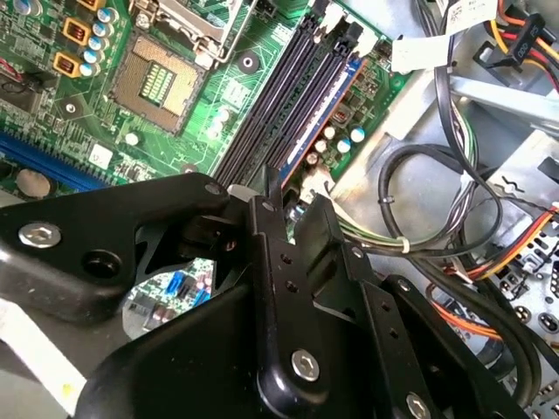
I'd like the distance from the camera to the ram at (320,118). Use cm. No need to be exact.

17 centimeters.

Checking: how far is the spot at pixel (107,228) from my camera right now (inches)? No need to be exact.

3 inches.

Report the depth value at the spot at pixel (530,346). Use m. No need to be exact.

0.17 meters.

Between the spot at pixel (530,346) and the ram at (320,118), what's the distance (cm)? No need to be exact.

15 centimeters.

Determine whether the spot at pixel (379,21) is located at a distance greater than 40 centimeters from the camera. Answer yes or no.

No.

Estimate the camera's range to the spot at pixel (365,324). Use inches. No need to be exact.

3 inches.

